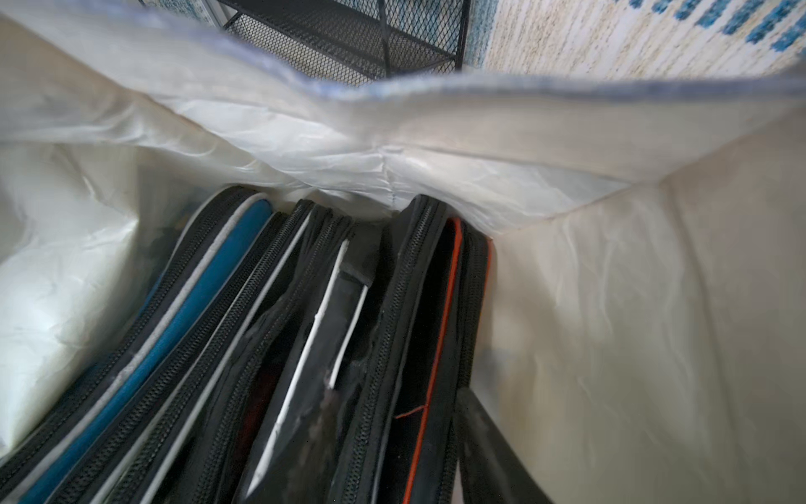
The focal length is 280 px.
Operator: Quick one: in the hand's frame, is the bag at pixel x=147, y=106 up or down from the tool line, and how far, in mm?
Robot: You'd move 86 millimeters up.
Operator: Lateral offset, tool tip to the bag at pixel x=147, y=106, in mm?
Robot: About 88 millimeters left, I think.
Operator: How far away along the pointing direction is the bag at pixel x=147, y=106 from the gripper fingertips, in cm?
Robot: Estimated 4.5 centimeters.
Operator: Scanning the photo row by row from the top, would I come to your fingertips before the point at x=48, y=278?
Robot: No.
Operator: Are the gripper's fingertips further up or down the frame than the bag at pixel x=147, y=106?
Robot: In the frame, the gripper's fingertips appear further down.
